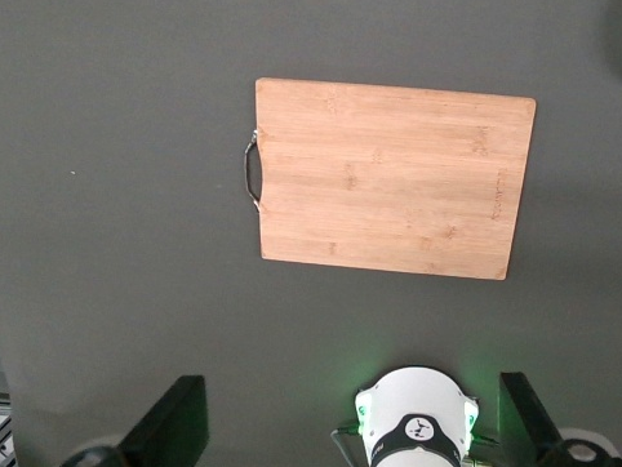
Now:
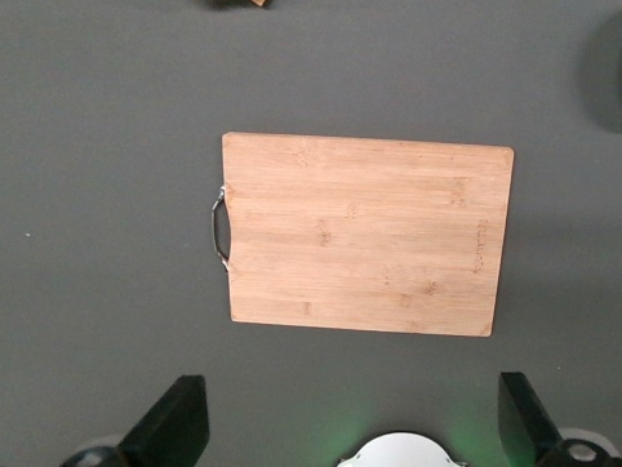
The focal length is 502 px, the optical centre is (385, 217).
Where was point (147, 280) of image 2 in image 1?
[184, 218]
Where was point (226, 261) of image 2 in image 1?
[257, 202]
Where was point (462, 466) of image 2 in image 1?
[473, 400]
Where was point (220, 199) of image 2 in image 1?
[252, 142]
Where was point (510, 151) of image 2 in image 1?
[532, 102]
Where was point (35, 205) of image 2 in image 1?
[79, 145]
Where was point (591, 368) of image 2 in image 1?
[599, 313]
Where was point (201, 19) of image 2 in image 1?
out of view
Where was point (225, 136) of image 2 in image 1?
[258, 81]
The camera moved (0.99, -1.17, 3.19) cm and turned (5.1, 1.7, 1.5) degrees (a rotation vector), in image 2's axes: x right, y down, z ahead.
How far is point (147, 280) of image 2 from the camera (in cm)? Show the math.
Match in image 1: (184, 218)
Lens distortion: small
Corrected for the turn = (184, 218) rotated by (-5.1, -1.7, -1.5) degrees = (166, 269)
Disparity in x = 166 - 147 = 19 px
Pixels from centre = 166 - 385 = -219 px
Depth = (focal length × move right - pixels from centre × move ahead) / disparity = (502 × 0.99 - (-219) × 3.19) / 19 = (496.98 - (-698.61)) / 19 = 1195.59 / 19 = 62.9 cm
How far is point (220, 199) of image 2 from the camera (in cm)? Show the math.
Match in image 1: (252, 142)
Lens distortion: small
Corrected for the turn = (252, 142) rotated by (-5.1, -1.7, -1.5) degrees = (236, 190)
Disparity in x = 236 - 220 = 16 px
Pixels from centre = 236 - 385 = -149 px
Depth = (focal length × move right - pixels from centre × move ahead) / disparity = (502 × 0.99 - (-149) × 3.19) / 16 = (496.98 - (-475.31)) / 16 = 972.29 / 16 = 60.8 cm
